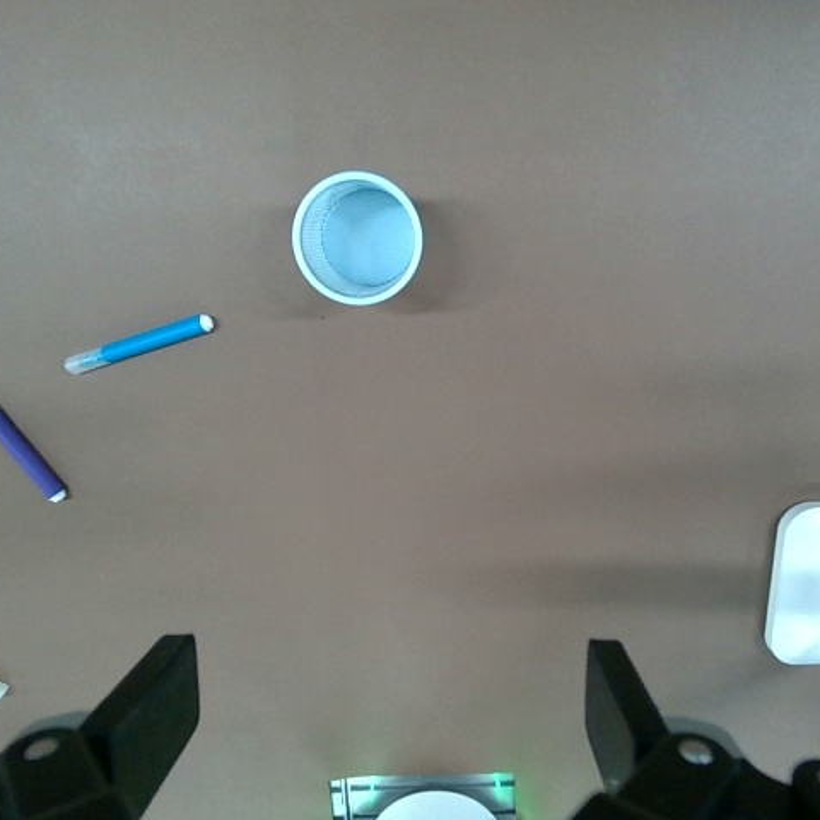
**Give the vertical distance between the gripper's pointing direction and the blue cup in the hand-mounted camera view. Use a full sentence.**
The up/down offset of the blue cup from the tool axis, in the gripper's own frame, is 16.1 centimetres up.

**In which lateral direction, left or right, does the blue cup sit relative to the gripper? Tell me briefly.**
The blue cup lies to the gripper's left.

**Report the distance the blue cup lies ahead of the fingertips along the gripper's heading. Use a full sentence.**
The blue cup lies ahead of the gripper tips, along the gripper axis, by 40.5 centimetres.

